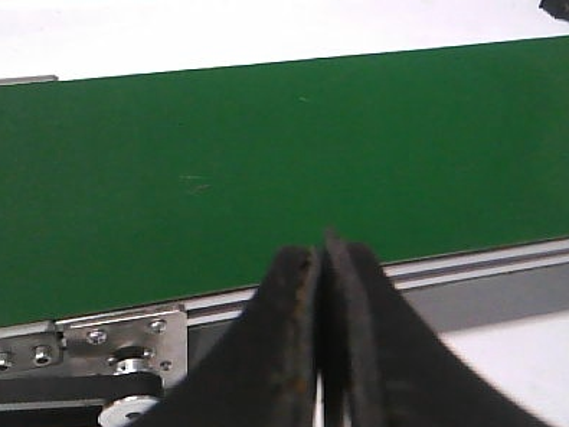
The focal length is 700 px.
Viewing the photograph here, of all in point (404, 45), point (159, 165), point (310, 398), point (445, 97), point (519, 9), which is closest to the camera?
point (310, 398)

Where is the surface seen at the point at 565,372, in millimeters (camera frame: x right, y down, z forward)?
(145, 81, 372)

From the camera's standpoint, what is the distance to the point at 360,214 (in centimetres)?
34.2

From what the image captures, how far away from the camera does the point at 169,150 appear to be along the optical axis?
36.2 cm

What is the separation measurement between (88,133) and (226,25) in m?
0.21

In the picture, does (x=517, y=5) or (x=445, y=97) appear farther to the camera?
(x=517, y=5)

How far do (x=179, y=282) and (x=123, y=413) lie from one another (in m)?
0.06

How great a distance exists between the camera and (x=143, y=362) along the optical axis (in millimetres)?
319

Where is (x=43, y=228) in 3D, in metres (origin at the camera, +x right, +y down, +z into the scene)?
(-0.108, 0.006, 0.328)

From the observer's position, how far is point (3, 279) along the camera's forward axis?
311mm

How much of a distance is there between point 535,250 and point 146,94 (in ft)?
0.71

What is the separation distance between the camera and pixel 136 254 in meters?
0.32

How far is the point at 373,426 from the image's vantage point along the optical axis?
0.07 m

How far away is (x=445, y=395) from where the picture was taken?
0.246 feet

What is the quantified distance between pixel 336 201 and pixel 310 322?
0.25 metres

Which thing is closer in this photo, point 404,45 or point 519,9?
point 404,45

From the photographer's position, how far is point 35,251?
320 mm

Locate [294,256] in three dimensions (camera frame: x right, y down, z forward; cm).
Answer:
(0.2, 0.7, 11.7)

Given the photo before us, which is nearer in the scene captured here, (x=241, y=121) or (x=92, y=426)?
(x=92, y=426)

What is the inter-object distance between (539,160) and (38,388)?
0.857 ft

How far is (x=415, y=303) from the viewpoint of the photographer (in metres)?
0.39

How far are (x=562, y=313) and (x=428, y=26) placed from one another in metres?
0.26

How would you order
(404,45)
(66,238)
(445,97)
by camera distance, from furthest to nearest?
(404,45), (445,97), (66,238)
